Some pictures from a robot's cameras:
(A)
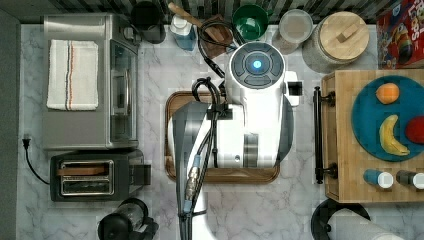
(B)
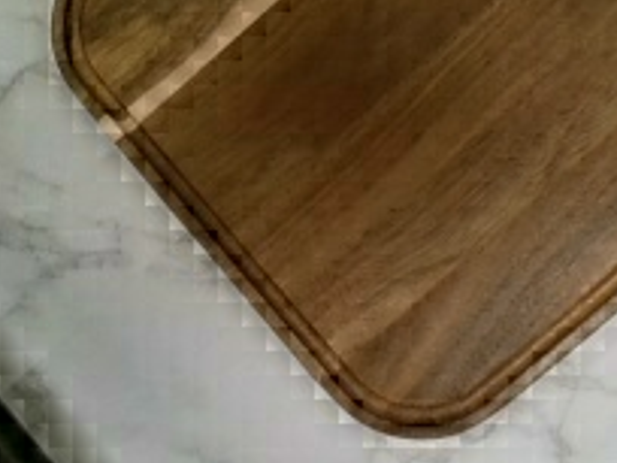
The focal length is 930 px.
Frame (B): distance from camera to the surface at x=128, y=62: 19.0 inches
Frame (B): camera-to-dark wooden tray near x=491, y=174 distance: 17.5 inches
